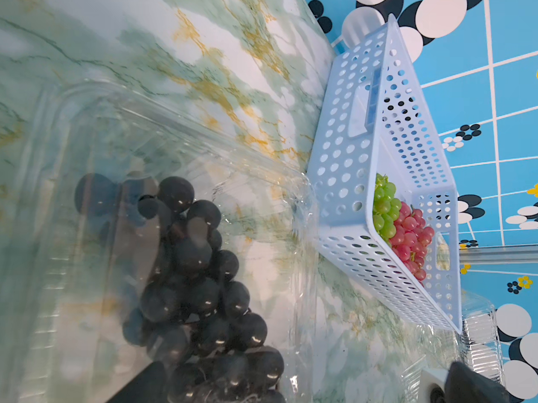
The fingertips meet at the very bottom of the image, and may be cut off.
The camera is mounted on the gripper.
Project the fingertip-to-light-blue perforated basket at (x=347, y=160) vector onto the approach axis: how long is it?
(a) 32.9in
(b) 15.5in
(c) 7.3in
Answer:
c
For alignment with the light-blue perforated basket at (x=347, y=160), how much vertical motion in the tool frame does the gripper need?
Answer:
0.5in up
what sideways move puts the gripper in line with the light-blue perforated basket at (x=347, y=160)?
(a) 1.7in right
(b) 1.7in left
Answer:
a
